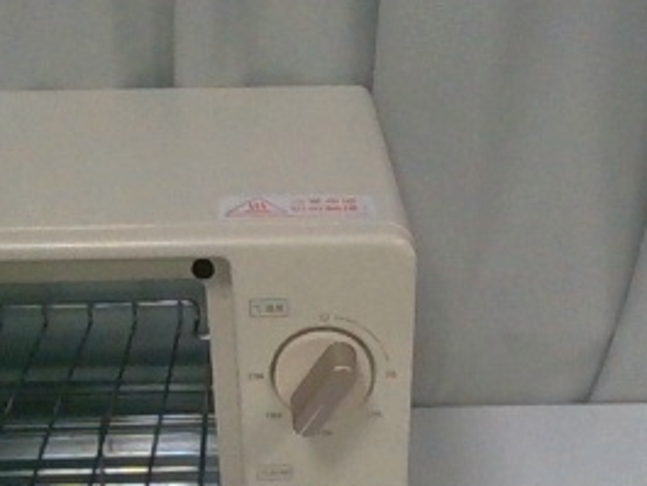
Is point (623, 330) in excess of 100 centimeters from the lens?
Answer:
no
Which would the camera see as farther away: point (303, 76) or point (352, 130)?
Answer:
point (303, 76)
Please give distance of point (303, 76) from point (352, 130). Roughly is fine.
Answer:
approximately 8 centimeters
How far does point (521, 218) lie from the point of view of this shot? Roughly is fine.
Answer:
approximately 55 centimeters
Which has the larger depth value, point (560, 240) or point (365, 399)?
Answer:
point (560, 240)
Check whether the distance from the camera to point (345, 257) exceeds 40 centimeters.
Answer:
no
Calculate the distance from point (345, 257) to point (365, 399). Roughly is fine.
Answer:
approximately 5 centimeters
